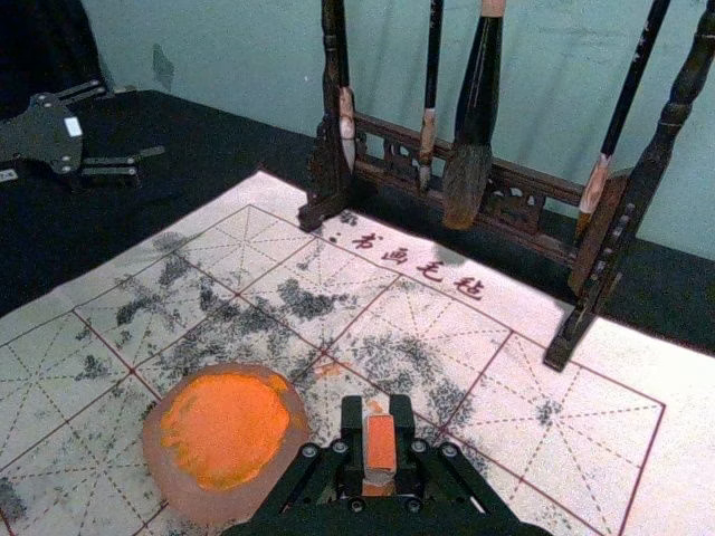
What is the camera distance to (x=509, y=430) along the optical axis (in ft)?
0.87

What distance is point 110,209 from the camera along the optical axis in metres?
0.48

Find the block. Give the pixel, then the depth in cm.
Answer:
(379, 449), 14.4 cm

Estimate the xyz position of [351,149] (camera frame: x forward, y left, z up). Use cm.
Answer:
(38.6, 0.3, 10.5)

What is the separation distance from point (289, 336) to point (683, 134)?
0.34m

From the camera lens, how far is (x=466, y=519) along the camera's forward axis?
10.5 cm

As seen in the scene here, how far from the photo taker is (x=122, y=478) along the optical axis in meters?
0.26

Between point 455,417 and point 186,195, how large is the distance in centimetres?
37.9

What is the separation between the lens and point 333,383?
301mm

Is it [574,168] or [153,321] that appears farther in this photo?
[574,168]

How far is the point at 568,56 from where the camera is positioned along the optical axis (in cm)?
35.4

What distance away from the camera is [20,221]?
0.47 m

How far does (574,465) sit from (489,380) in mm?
68

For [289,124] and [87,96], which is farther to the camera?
[289,124]

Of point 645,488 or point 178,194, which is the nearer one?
point 645,488

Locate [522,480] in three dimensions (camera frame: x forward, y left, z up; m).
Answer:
(0.244, -0.094, -0.119)

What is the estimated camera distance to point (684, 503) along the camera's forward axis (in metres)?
0.23

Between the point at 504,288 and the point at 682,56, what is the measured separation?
0.21m
